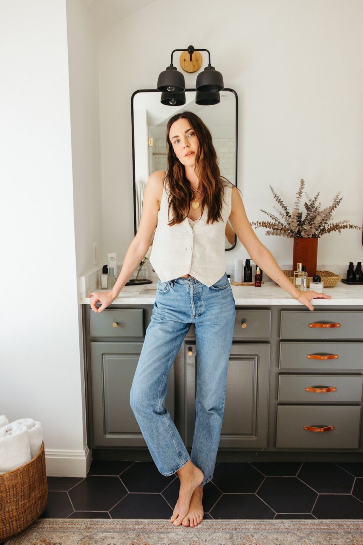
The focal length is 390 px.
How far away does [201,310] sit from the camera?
178 cm

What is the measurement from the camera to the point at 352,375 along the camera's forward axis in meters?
2.14

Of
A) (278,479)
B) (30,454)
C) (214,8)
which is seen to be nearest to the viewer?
(30,454)

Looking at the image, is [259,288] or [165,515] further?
[259,288]

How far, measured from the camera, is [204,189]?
176 centimetres

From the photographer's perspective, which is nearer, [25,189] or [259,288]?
[25,189]

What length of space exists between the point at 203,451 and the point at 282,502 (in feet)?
1.54

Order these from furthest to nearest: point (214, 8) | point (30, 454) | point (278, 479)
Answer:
point (214, 8)
point (278, 479)
point (30, 454)

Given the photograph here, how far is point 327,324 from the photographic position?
209 cm

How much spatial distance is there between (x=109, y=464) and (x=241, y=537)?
86cm

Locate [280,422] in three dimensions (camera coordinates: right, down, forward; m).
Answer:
(0.54, 0.82, 2.17)

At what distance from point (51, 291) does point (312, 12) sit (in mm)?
2310

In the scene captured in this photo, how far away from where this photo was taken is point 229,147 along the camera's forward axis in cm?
255

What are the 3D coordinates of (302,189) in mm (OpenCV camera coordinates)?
(773, -530, 2516)

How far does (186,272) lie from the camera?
68.0 inches

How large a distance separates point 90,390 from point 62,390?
15 cm

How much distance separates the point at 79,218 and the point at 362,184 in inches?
71.9

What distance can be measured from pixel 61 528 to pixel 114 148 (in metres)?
2.14

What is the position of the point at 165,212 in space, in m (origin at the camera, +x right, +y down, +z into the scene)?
(-0.07, -0.27, 1.77)

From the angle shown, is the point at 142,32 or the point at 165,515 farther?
the point at 142,32

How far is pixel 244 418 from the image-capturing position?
2.16 metres

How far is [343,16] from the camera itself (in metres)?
2.46

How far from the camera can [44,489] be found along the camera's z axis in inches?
71.9
